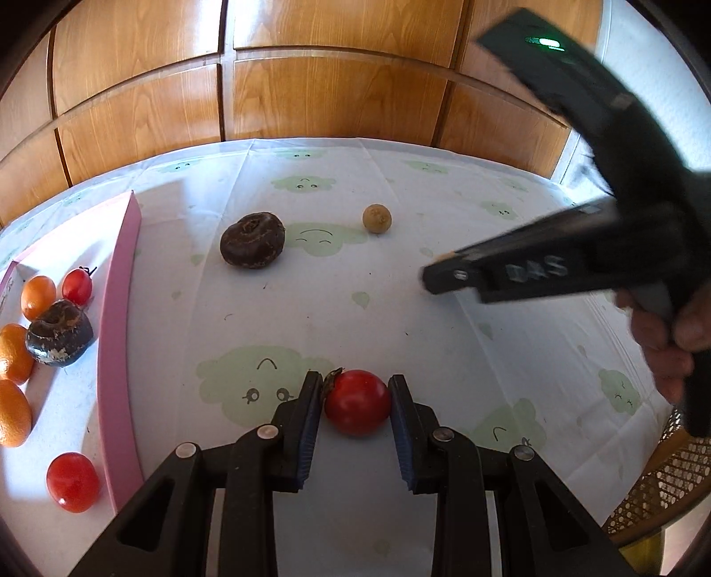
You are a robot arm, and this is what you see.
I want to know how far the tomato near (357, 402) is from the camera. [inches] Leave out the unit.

3.9

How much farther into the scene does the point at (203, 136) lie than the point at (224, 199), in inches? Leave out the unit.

4.6

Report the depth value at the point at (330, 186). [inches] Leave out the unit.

10.3

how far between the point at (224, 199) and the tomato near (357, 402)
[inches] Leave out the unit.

8.8

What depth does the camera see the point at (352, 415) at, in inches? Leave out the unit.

3.9

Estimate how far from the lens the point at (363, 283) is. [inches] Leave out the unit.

6.9

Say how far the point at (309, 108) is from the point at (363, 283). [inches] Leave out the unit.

14.5

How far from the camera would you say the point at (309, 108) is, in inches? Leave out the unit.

13.9

